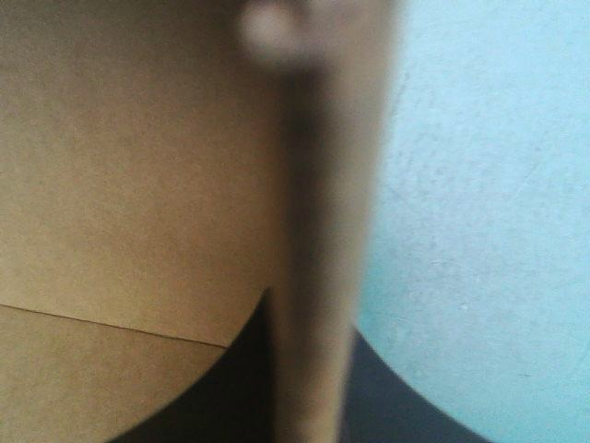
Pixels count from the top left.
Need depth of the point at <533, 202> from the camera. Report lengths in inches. 10 inches
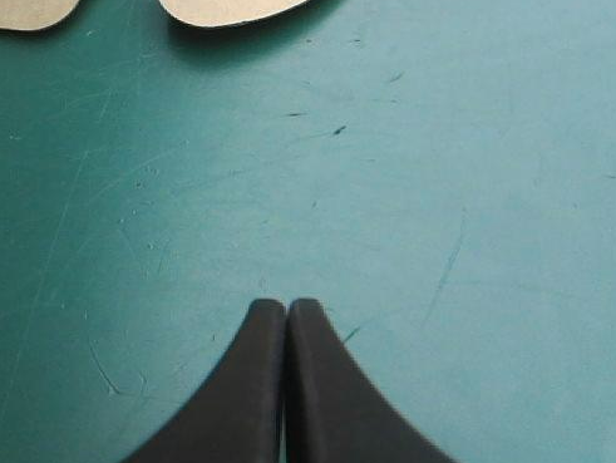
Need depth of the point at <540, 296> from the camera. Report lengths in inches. 8 inches
